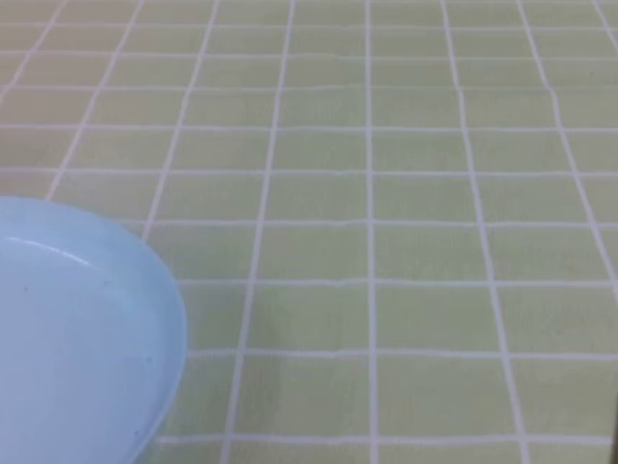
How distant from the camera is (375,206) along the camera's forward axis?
0.37 m

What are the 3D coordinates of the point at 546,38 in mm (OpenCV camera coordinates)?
(137, -111, 501)

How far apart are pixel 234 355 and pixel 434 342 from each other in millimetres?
72

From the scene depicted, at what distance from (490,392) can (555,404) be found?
0.071 feet

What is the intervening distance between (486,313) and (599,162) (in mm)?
123

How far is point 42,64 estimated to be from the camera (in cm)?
47.1

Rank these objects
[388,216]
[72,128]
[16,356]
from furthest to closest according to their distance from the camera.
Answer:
[72,128] > [388,216] > [16,356]

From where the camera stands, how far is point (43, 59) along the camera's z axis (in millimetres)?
475

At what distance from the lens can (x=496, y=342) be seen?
12.18 inches

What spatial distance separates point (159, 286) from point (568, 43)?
29.9cm

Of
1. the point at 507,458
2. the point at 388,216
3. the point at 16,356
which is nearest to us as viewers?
the point at 507,458

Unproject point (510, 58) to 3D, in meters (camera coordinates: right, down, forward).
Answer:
(0.112, -0.096, 0.481)

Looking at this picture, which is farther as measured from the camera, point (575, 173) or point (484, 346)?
point (575, 173)

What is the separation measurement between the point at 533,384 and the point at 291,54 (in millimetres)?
255

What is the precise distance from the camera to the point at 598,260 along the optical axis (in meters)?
0.35

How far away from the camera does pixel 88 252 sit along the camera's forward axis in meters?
0.34

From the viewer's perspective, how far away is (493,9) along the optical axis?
0.53 metres

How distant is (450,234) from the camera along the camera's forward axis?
35.8 centimetres

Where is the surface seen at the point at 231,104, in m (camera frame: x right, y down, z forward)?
(-0.039, -0.064, 0.439)

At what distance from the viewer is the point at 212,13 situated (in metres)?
0.52

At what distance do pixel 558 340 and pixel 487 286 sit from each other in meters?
0.04

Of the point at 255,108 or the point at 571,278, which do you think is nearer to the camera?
the point at 571,278

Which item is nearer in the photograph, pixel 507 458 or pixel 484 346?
pixel 507 458
